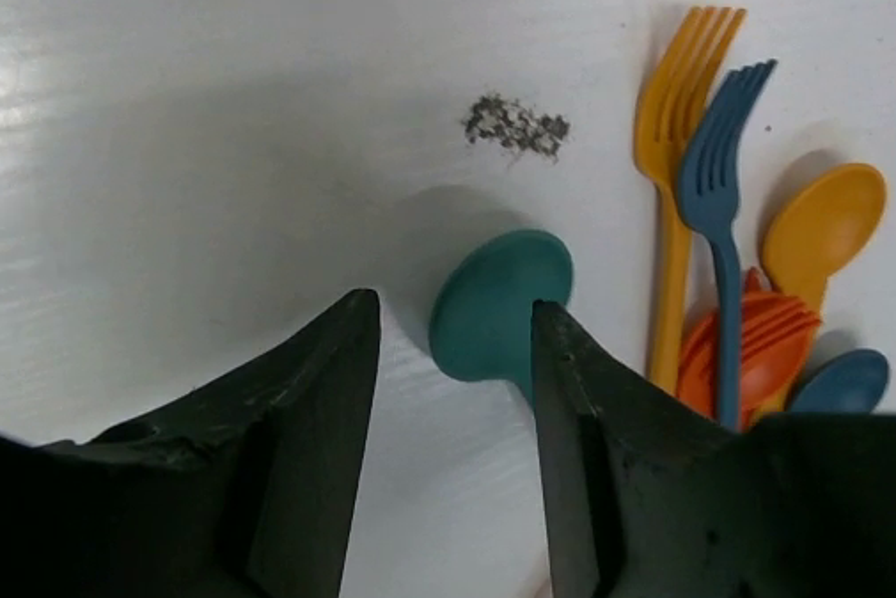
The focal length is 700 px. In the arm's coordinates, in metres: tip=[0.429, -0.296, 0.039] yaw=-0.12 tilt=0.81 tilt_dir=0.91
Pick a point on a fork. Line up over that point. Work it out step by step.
Fork: pixel (705, 181)
Spot straight below the gripper: (414, 287)
Offset right in the image ~ 0.079 m
Offset up in the image ~ 0.023 m
Image right, in the arm's axes = (cos(yaw), sin(yaw)) = (cos(-0.12), sin(-0.12)) = (0.993, -0.120)
Image up, in the arm's axes = (-sin(yaw), cos(yaw)) = (0.120, 0.993)
Move = offset right * image right + offset up * image up = 0.079 * (0.993, -0.120) + 0.023 * (0.120, 0.993) = (0.081, 0.013) m
Target = tip + move = (0.429, -0.296) + (0.081, 0.013) = (0.510, -0.283) m
Distance to move = sqrt(0.081**2 + 0.013**2) = 0.082 m
Lined up already (within 0.02 m)? 0.082 >= 0.02, so no
